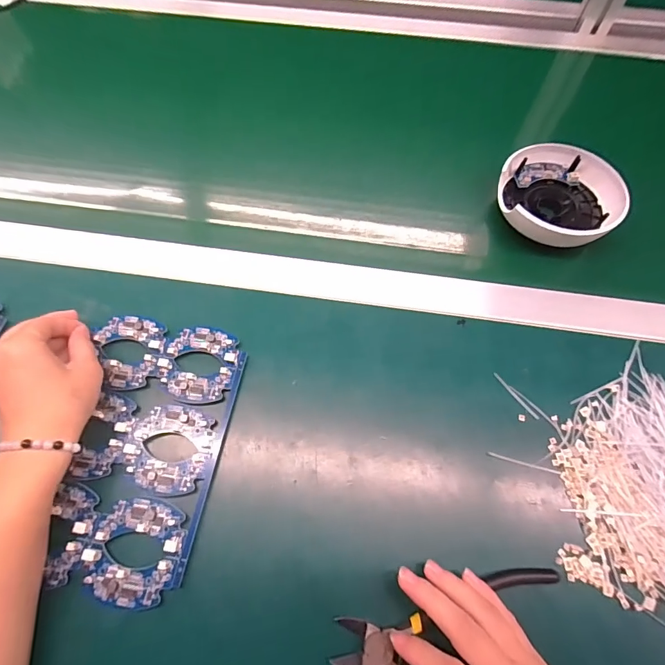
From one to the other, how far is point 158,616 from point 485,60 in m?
1.067

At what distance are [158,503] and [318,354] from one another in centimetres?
16.2

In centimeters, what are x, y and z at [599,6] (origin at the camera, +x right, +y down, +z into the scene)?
(36.6, -44.7, 54.6)

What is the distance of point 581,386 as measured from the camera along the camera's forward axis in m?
0.336

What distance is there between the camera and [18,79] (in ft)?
2.562

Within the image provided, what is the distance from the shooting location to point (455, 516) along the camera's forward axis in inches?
11.35

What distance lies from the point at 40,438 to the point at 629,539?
0.404 m

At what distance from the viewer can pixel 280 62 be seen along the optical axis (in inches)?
39.51

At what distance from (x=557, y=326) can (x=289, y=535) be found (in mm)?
285

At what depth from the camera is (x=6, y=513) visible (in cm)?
24.0

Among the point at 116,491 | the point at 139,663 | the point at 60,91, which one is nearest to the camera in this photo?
the point at 139,663

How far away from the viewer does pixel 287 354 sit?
33.9cm

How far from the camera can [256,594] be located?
267 millimetres

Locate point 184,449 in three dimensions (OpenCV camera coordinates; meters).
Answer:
(-0.112, 0.088, 0.302)

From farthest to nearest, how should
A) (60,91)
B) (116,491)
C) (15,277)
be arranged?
(60,91) > (15,277) > (116,491)

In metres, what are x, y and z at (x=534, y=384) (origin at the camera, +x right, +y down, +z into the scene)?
(0.169, 0.043, 0.334)

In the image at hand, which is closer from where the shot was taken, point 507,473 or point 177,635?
point 177,635

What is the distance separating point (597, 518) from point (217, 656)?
0.276 meters

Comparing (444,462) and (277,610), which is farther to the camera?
(444,462)

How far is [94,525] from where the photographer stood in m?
0.278

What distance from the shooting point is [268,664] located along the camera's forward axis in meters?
0.251

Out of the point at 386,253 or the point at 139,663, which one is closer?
the point at 139,663

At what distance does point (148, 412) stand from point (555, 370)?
0.338m
